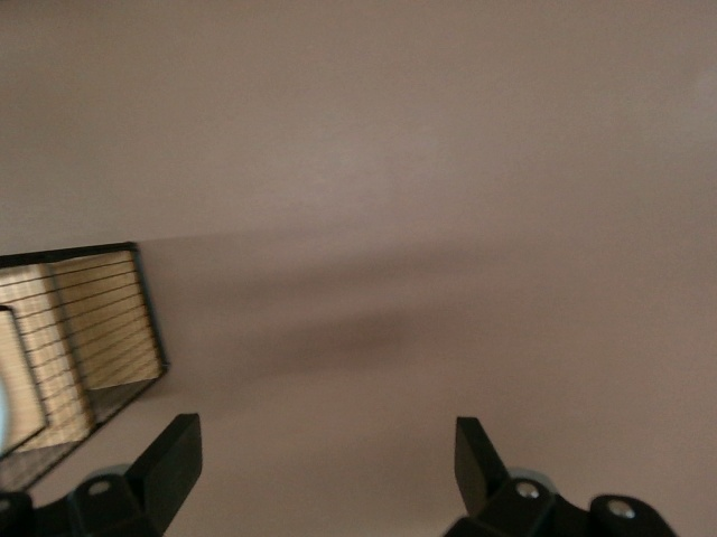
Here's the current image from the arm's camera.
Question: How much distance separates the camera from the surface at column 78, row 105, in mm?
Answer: 475

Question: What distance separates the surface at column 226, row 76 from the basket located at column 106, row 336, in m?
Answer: 0.299

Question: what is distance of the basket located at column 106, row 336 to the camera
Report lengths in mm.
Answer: 413

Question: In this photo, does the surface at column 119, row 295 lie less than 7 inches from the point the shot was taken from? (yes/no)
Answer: no

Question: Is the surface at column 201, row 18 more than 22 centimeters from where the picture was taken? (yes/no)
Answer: yes

